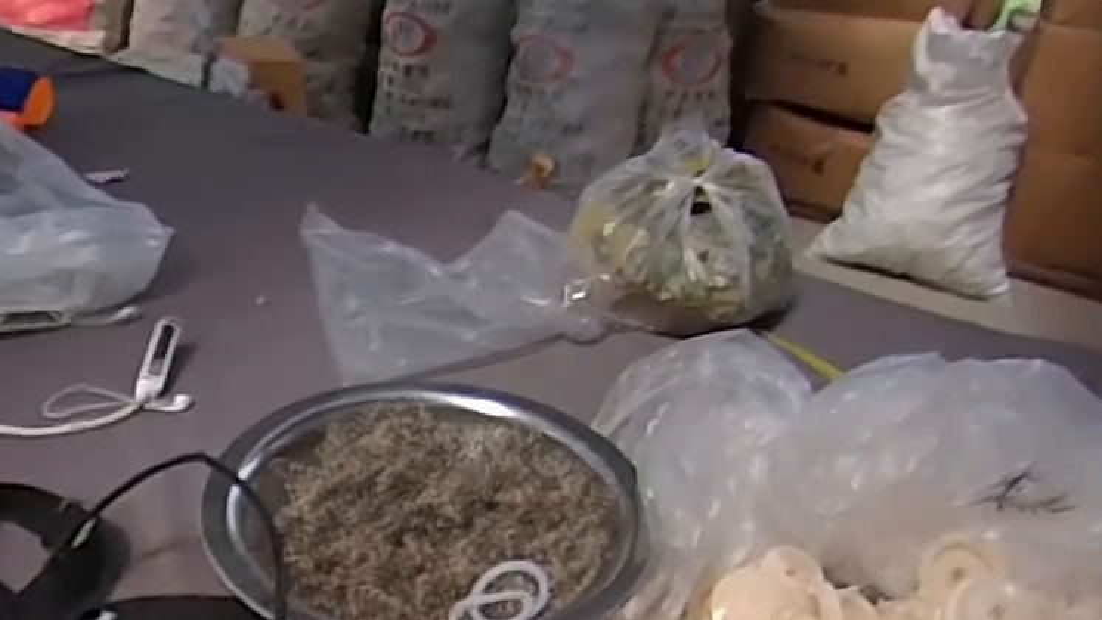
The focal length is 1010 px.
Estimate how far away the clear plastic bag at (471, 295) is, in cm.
107.2
